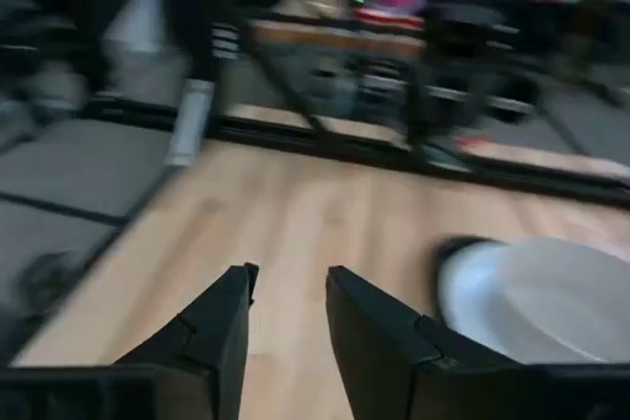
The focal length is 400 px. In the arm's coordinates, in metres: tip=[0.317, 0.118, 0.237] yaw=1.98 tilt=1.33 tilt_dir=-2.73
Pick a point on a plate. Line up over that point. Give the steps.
Plate: at (549, 301)
Spot straight below the gripper: below the picture
Offset right in the picture ~ 0.282 m
Offset up in the picture ~ 0.203 m
Picture right, in the arm's axes = (cos(yaw), sin(yaw)) = (cos(1.98), sin(1.98)) = (-0.398, 0.917)
Picture up, in the arm's axes = (-sin(yaw), cos(yaw)) = (-0.917, -0.398)
Move = offset right * picture right + offset up * picture up = 0.282 * (-0.398, 0.917) + 0.203 * (-0.917, -0.398) = (-0.298, 0.178) m
Target = tip + move = (0.317, 0.118) + (-0.298, 0.178) = (0.019, 0.296) m
Distance to move = sqrt((-0.298)**2 + 0.178**2) = 0.347 m
Lined up before moving (within 0.02 m)? 0.347 >= 0.02, so no
